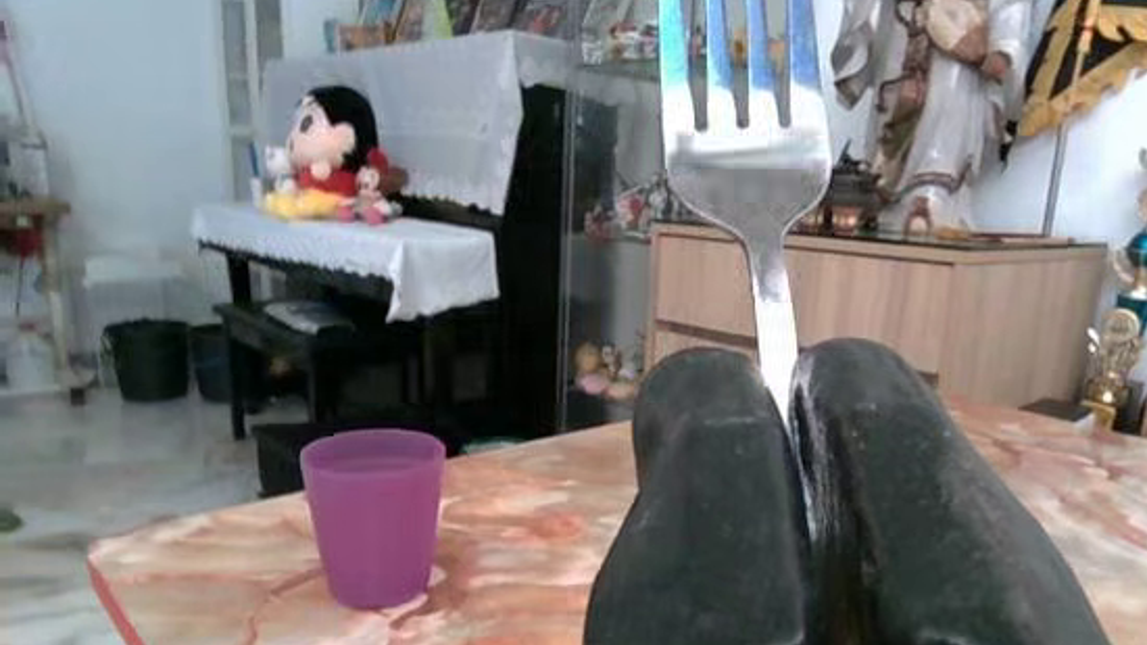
Q: How wide is the cup from the gripper's point of view?
A: 6.3 cm B: 3.5 cm
A: A
Q: Report the longest visible dimension of the cup.
A: 3.2 cm B: 9.9 cm C: 5.6 cm D: 17.4 cm
A: B
Q: What is the true 3D distance from the cup at x=372, y=481 to the silver metal fork at x=753, y=178?
A: 23.7 cm B: 36.3 cm C: 15.4 cm
A: B
Q: Work out how far the cup is from the camera's viewpoint.
A: 20.2 cm B: 43.1 cm C: 92.0 cm
A: B
